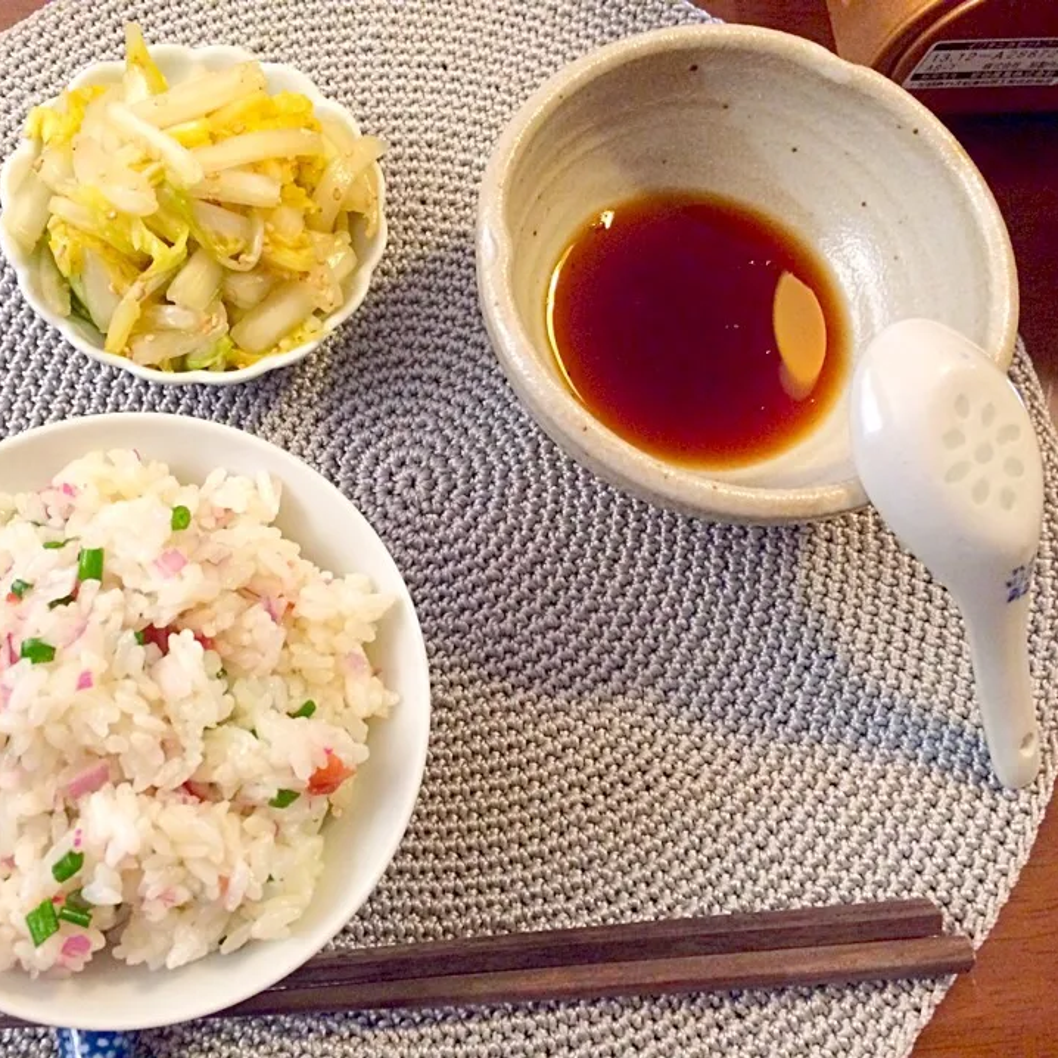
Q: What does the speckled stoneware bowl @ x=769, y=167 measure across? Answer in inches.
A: 4.5
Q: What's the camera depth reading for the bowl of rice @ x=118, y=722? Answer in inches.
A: 12.2
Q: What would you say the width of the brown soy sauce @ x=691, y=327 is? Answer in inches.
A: 2.7
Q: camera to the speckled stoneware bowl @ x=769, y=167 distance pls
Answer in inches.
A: 14.9
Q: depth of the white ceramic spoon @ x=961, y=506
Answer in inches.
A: 12.3
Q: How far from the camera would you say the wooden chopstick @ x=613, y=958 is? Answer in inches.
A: 13.5
